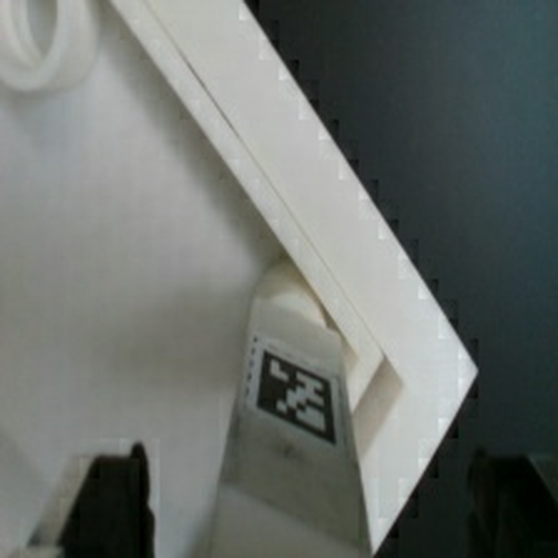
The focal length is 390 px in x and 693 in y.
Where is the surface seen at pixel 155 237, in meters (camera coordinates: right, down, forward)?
(-0.052, -0.009, 0.162)

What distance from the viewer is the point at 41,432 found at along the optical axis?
0.173m

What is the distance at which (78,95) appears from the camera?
0.500 ft

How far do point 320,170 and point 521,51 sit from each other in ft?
0.299

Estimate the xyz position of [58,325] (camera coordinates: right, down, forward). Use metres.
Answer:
(-0.094, 0.012, 0.166)

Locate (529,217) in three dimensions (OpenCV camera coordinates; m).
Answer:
(0.104, -0.013, 0.167)

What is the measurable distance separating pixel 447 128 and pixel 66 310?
16.3 cm

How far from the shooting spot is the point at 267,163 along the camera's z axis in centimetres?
13.3

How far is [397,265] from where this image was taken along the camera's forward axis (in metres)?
0.139

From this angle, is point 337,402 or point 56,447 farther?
point 56,447

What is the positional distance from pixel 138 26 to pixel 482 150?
134 millimetres

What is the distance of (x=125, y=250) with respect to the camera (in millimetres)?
162

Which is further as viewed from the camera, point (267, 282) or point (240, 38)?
point (267, 282)

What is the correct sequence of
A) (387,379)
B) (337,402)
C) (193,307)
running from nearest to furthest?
(337,402) < (387,379) < (193,307)

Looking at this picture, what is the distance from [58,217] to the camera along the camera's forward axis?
160 mm

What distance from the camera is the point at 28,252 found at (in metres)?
0.161

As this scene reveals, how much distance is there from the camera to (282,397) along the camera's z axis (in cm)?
10.4

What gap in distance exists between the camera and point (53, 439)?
0.569 ft

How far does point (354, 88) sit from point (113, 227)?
0.103m

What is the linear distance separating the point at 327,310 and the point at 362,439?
32 mm

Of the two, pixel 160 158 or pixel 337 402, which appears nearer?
pixel 337 402

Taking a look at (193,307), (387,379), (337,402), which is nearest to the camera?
(337,402)

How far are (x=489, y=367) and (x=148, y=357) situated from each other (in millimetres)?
150
